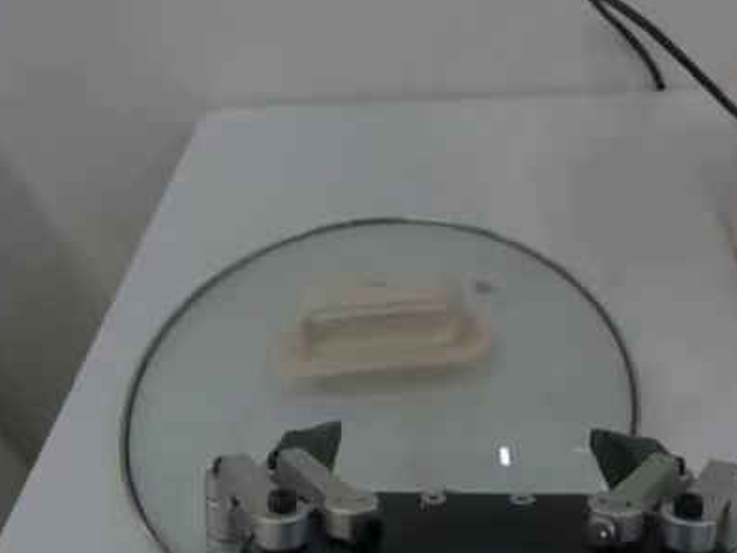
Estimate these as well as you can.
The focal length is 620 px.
Prompt: checking depth order, the spot at pixel column 387, row 36 or the spot at pixel column 10, row 507 nearer the camera?
Response: the spot at pixel column 387, row 36

Prompt: Pick the nearer of the spot at pixel column 158, row 282 and the spot at pixel column 156, row 424.
Response: the spot at pixel column 156, row 424

Prompt: Check whether the spot at pixel column 167, row 102 lies at a greater depth than the spot at pixel column 66, row 531. Yes or no?
Response: yes

Prompt: I need to know if the spot at pixel column 291, row 405 is closer than 400 millimetres to the camera. Yes or no?
Response: yes

